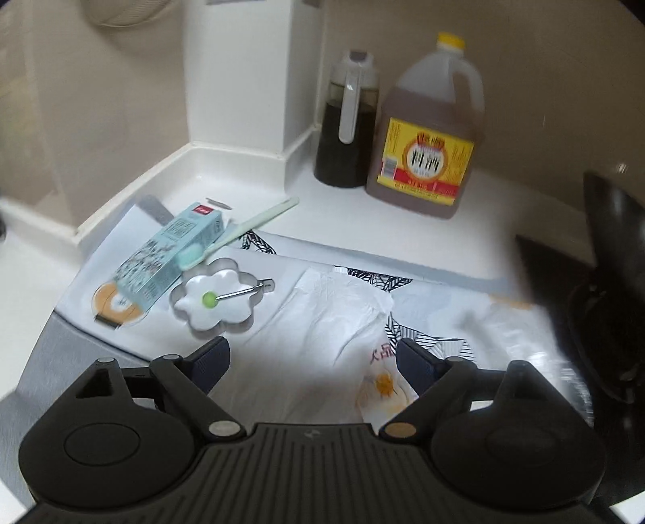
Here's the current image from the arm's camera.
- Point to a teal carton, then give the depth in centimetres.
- column 169, row 254, 27 centimetres
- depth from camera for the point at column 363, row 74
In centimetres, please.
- Somewhere near 33 centimetres.
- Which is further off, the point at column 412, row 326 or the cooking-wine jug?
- Looks like the cooking-wine jug.
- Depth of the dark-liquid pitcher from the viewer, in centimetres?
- Approximately 35 centimetres.
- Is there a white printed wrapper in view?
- yes
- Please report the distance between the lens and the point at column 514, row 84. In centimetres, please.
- It's roughly 33 centimetres from the lens.
